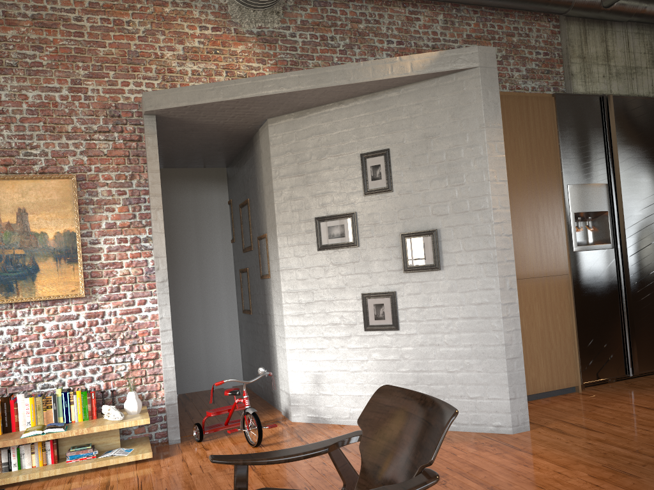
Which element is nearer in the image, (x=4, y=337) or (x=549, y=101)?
(x=4, y=337)

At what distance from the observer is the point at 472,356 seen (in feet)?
15.2

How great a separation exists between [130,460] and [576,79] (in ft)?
21.1

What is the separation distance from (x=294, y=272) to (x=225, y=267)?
2.46 m

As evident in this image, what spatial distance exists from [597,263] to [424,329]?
7.38 ft

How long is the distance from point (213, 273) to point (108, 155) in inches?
109

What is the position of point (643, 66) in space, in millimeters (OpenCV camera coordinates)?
(4081, -2546, 7300)

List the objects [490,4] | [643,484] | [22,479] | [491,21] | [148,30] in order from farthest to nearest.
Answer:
1. [491,21]
2. [490,4]
3. [148,30]
4. [22,479]
5. [643,484]

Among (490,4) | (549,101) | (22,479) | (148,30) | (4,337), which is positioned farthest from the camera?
(490,4)

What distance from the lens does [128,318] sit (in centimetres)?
506

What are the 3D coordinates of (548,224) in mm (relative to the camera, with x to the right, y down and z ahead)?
(2200, -388, 5628)

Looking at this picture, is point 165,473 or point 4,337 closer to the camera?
point 165,473

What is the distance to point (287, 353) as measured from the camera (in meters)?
5.46

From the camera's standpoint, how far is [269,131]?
5.51m

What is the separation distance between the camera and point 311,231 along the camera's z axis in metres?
5.31

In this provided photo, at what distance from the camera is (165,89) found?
5286 mm

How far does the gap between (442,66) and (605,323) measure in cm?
317

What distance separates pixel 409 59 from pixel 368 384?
2.80m

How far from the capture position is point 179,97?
494 centimetres

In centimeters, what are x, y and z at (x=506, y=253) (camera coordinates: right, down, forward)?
(145, -8, 456)

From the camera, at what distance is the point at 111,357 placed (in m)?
5.01

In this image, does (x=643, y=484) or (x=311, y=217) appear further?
(x=311, y=217)

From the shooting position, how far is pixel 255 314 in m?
6.69
